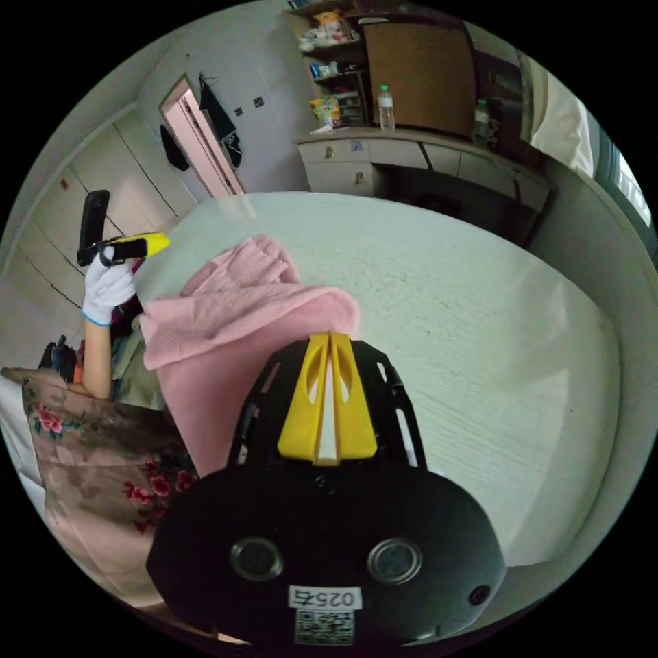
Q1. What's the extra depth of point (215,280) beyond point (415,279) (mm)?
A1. 64 mm

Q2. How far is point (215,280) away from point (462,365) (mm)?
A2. 412 mm

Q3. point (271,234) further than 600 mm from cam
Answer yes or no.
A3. No

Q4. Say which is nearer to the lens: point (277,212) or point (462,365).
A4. Point (462,365)

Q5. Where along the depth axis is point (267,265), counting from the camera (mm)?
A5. 298 mm

